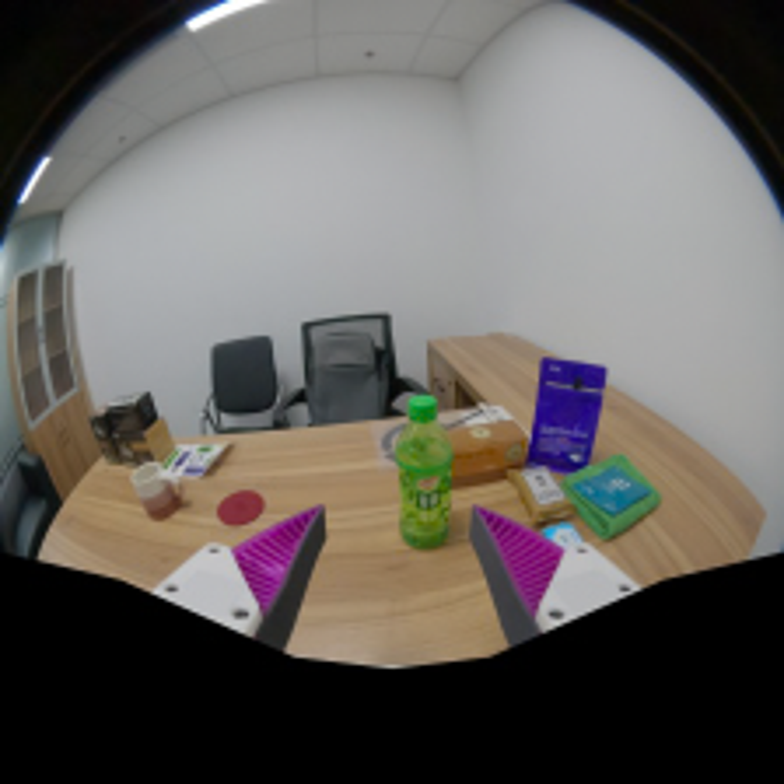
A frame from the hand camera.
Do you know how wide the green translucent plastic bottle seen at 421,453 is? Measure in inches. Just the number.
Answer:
2.1
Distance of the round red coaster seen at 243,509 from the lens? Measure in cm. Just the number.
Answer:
43.5
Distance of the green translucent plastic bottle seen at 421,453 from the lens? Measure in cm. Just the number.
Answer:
30.8
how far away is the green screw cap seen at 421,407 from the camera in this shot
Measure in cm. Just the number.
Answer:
30.5
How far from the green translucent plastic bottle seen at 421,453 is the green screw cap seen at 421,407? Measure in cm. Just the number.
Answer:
4.7
